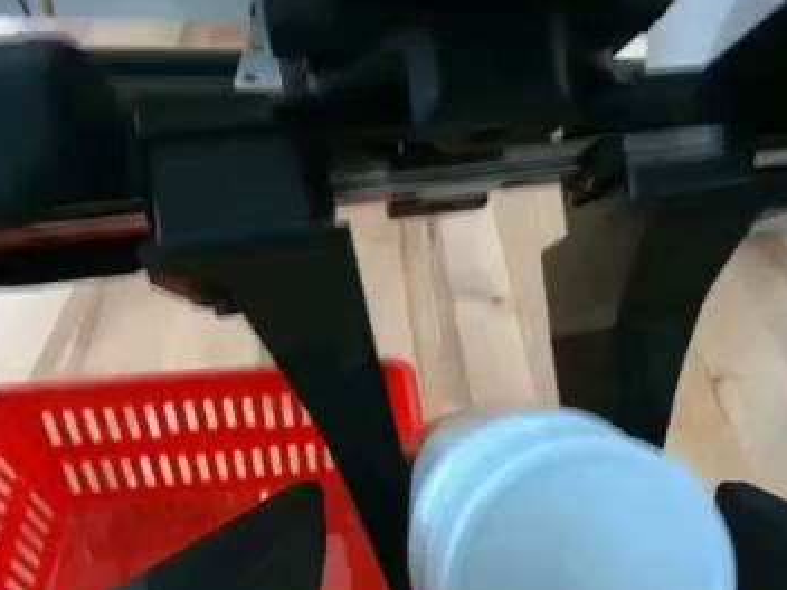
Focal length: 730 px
If a person carried the white bottle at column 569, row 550 to the red basket at column 106, row 468, would they be moving it farther from the camera or closer to the camera? farther
Assume the gripper stays where it is. Does the red basket at column 106, row 468 need to move right to align with it? Write 1 for yes and 0 for no. 1
Seen from the wrist camera, is moving the white bottle toward the red basket at column 106, row 468 a move to the right or to the left? left
